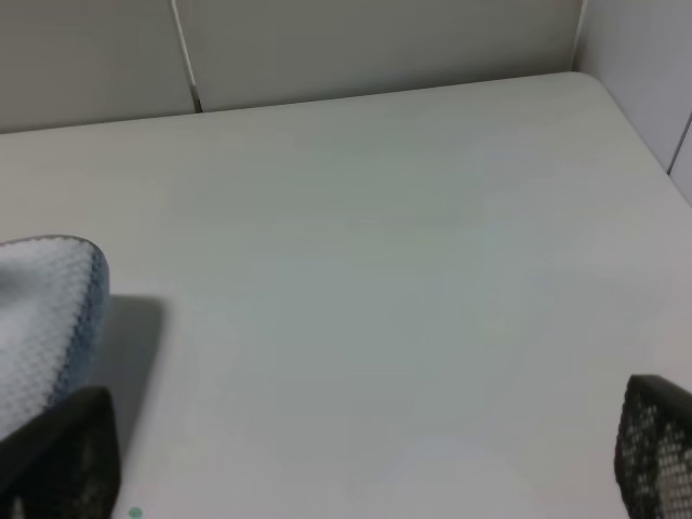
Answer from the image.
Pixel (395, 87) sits 72.8 cm from the camera.
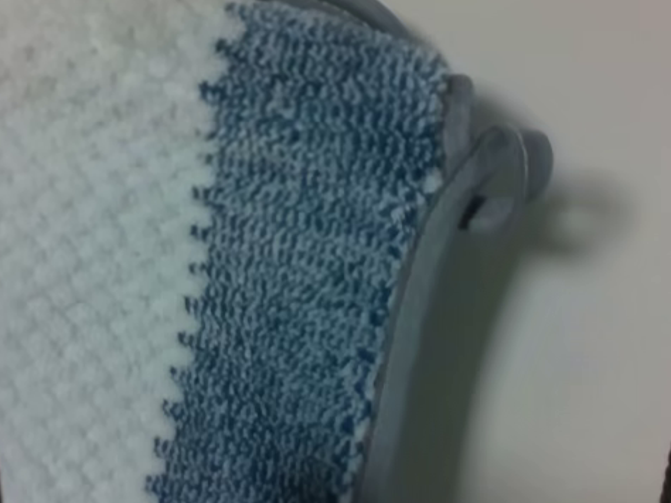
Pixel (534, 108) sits 21.4 cm from the camera.
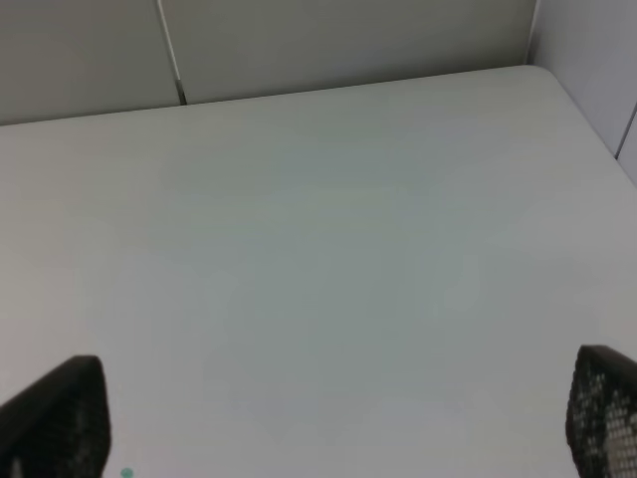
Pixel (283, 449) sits 39.3 cm from the camera.
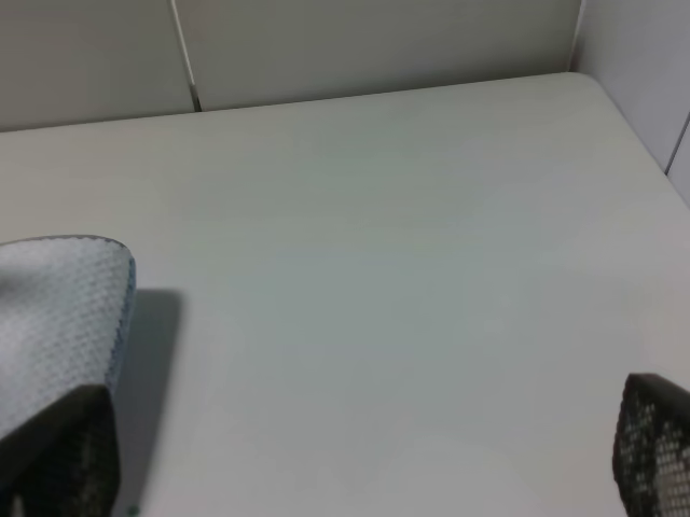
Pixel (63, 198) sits 57.8 cm from the camera.
